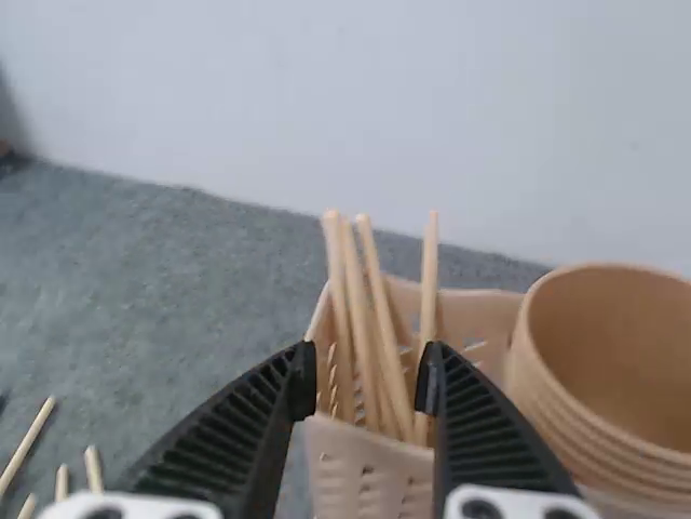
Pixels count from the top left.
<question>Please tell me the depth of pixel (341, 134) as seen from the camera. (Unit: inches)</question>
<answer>17.0in</answer>
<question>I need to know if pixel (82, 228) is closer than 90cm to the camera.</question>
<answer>yes</answer>
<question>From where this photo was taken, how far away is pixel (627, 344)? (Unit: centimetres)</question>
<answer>17.8cm</answer>
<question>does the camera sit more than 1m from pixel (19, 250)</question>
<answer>no</answer>
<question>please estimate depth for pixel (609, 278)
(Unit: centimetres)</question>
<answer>16.4cm</answer>
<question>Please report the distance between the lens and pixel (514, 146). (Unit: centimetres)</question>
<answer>39.7cm</answer>
